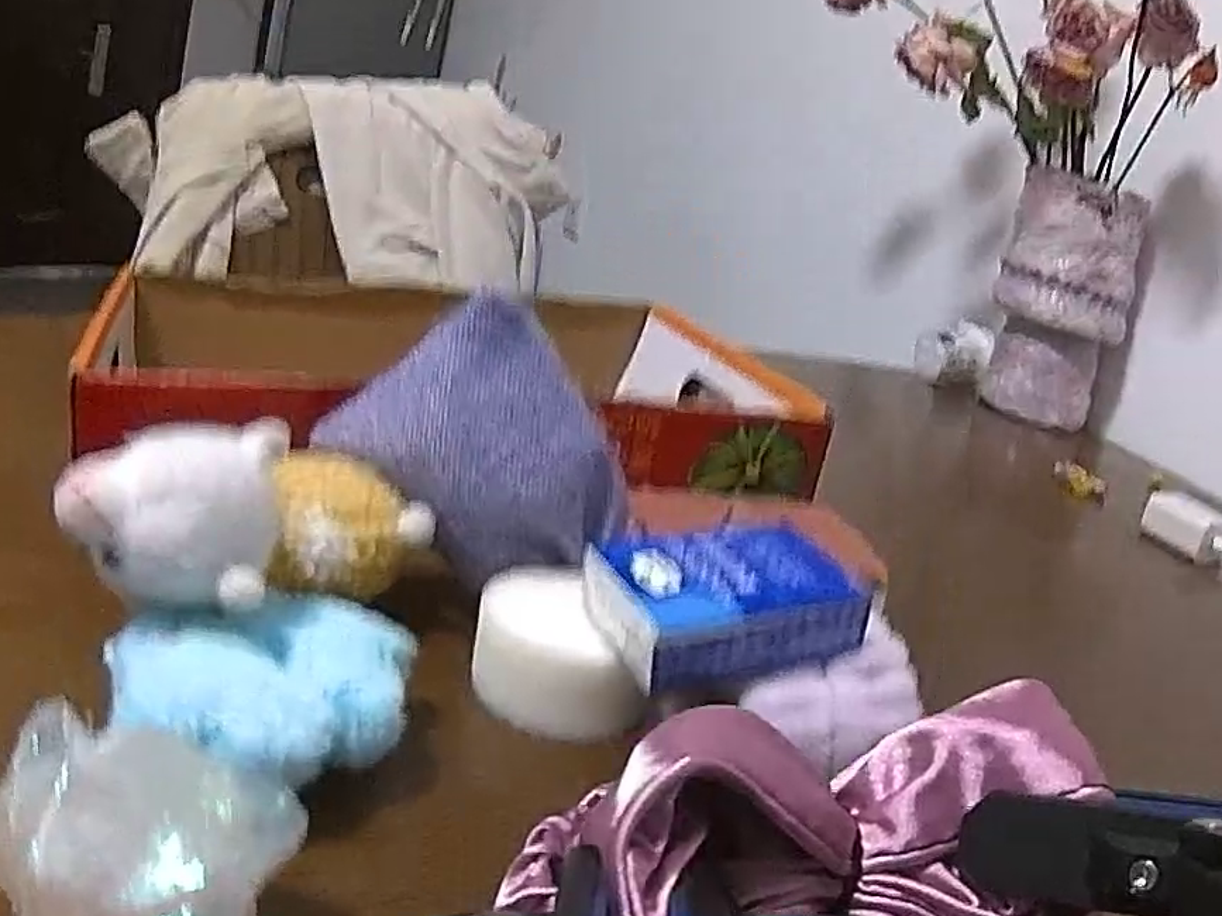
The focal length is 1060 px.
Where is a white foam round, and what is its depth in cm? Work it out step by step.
Pixel: (539, 650)
Opposite edges: (497, 577), (584, 741)
Size in the image = √((584 - 497)² + (741 - 577)²) = 186 px
Physical size ≈ 6.0 cm
Distance from the camera = focal length × physical size / size in the image = 1060 × 6.0 / 186 = 34.2 cm
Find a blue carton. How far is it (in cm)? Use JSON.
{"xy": [730, 608], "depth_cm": 29.8}
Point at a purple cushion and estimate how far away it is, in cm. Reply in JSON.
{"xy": [477, 448], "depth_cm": 33.6}
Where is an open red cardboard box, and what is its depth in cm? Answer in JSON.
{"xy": [196, 391], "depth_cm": 35.6}
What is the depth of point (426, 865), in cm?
25.9
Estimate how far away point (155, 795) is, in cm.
17.9
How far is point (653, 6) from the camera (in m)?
1.736
